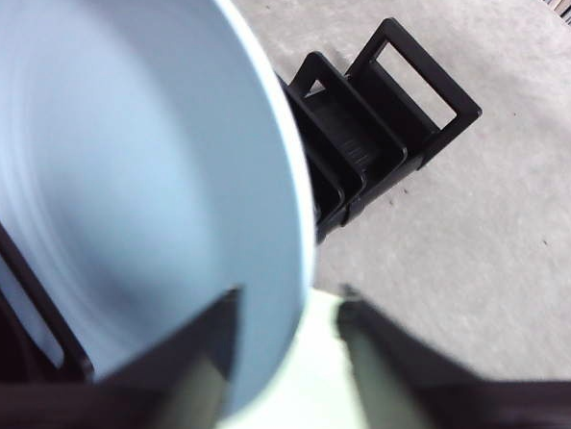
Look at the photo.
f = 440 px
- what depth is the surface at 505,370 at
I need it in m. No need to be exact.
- Maybe 0.34 m.
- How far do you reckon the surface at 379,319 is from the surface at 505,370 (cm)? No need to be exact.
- Looks like 30 cm.
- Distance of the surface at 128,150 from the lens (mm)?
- Somewhere near 178 mm.
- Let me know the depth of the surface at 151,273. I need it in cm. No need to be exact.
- It's 19 cm away.
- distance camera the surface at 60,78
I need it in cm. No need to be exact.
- About 18 cm from the camera.
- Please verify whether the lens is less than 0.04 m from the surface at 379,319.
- no
